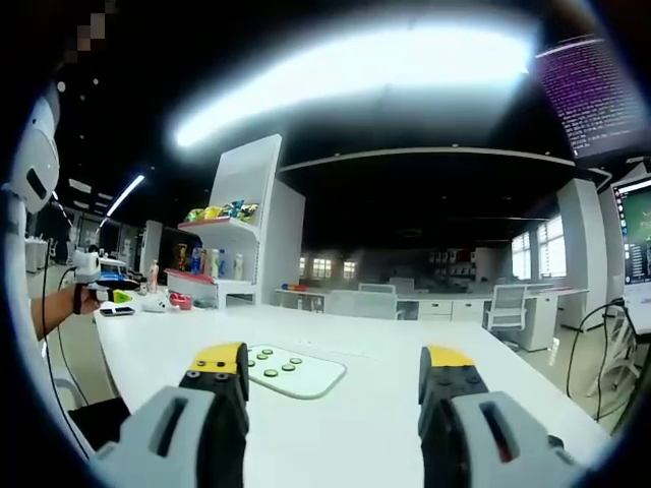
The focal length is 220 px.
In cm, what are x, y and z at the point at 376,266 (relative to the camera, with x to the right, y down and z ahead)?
(81.7, 44.3, 431.7)

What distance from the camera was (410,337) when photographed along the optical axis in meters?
0.764

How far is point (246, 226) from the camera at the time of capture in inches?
50.07

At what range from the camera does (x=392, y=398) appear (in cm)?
32.4

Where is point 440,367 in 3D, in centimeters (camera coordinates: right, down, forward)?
(4.6, 5.4, 7.5)

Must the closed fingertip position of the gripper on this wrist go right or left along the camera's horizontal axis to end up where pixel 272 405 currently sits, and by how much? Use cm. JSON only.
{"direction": "left", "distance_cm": 12.2}

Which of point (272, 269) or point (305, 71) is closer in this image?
point (305, 71)

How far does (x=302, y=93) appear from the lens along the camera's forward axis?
1.588 m

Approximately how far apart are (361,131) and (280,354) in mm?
2771

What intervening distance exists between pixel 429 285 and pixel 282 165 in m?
3.540

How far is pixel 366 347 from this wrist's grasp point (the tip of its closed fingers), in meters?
0.601

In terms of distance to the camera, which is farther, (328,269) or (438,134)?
(328,269)

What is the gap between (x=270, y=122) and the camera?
2439 millimetres

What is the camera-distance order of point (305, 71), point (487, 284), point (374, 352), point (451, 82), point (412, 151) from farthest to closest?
point (487, 284) → point (412, 151) → point (451, 82) → point (305, 71) → point (374, 352)

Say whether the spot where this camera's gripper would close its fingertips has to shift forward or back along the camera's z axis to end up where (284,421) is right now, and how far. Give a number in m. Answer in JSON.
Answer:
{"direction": "forward", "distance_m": 0.111}

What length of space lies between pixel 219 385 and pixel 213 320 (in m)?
0.890

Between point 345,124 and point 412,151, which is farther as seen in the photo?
point 412,151

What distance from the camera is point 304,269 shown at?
15.288 ft

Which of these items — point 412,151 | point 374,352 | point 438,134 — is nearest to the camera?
point 374,352

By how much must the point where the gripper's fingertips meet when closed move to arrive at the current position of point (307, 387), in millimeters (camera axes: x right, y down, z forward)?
(-69, 226, 225)

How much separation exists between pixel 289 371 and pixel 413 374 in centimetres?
29.1

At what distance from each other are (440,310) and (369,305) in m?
1.385

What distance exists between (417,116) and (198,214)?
8.363ft

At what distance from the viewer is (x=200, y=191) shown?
402.1cm

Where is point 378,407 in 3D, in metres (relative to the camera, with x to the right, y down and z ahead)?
(0.074, 0.285, 0.293)

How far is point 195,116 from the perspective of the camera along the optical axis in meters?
1.919

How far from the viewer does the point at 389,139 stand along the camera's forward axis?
8.676 feet
